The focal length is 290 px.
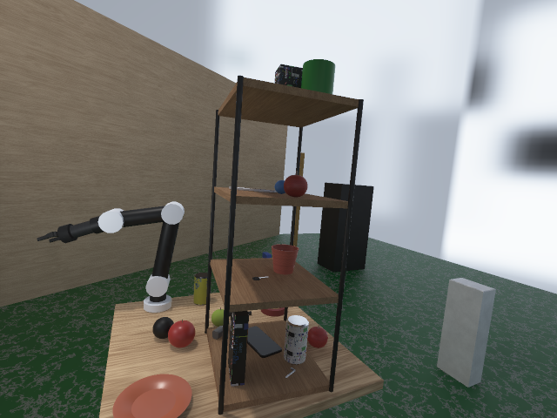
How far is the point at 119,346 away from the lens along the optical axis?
2.895 feet

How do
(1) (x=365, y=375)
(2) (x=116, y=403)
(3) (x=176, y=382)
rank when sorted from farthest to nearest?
(1) (x=365, y=375), (3) (x=176, y=382), (2) (x=116, y=403)

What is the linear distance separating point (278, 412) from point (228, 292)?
0.32m

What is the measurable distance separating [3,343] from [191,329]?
1766 millimetres

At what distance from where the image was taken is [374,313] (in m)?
2.60

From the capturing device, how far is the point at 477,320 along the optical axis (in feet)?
5.48

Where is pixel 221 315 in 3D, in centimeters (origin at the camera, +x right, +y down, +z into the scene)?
(-20.4, 38.1, 102.2)

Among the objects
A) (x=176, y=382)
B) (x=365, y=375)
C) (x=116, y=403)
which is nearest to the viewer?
(x=116, y=403)

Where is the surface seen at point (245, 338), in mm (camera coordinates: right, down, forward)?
(-82, 325, 720)

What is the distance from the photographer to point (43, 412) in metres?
1.32

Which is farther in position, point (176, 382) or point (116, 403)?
point (176, 382)

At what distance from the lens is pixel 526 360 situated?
6.687ft

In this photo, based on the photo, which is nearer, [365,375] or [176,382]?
[176,382]

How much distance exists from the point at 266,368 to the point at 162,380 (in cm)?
27.5

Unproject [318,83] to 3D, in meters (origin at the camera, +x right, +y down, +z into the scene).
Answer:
(0.104, -0.323, 0.734)

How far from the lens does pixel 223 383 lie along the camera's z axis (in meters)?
0.65

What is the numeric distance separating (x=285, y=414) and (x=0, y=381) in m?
1.72

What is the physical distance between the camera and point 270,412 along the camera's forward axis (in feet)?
2.22

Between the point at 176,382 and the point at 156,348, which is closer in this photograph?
the point at 176,382

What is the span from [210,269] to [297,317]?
0.33 m

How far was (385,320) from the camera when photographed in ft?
8.14

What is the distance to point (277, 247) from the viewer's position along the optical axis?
3.021 feet

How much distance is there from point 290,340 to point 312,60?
76.6cm
